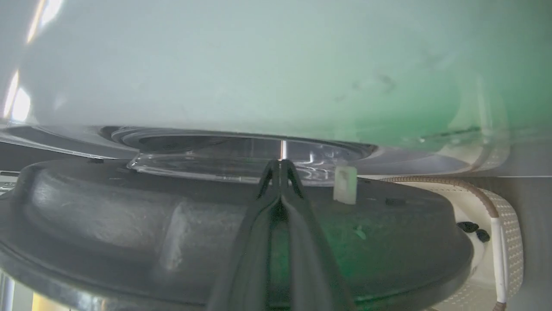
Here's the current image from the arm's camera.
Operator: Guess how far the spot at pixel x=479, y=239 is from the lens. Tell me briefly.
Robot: Along the camera's viewing axis, the spot at pixel x=479, y=239 is 35 cm out.
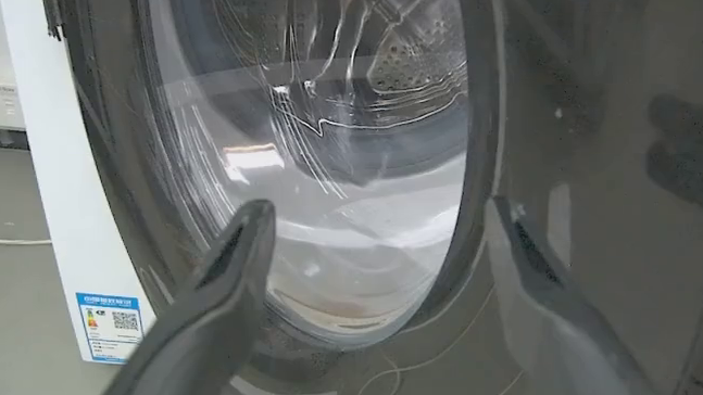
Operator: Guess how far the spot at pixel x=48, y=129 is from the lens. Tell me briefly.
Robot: Along the camera's viewing axis, the spot at pixel x=48, y=129 is 50 cm out.
